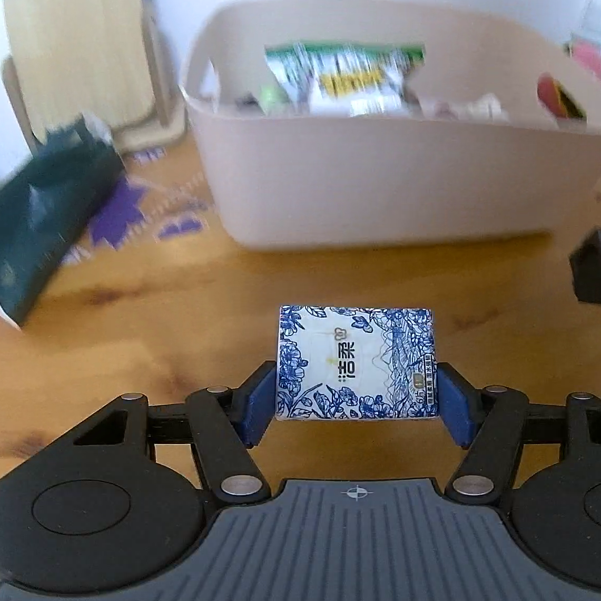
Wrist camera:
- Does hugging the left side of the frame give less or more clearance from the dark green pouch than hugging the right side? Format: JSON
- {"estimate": "less"}
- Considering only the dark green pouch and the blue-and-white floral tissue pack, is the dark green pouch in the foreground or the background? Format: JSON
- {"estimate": "the background"}
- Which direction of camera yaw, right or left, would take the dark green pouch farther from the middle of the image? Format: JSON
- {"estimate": "right"}
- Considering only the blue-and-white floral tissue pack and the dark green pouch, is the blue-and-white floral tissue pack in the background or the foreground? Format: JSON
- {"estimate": "the foreground"}
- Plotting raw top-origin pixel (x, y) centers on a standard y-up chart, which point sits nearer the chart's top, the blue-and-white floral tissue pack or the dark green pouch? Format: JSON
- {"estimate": "the blue-and-white floral tissue pack"}
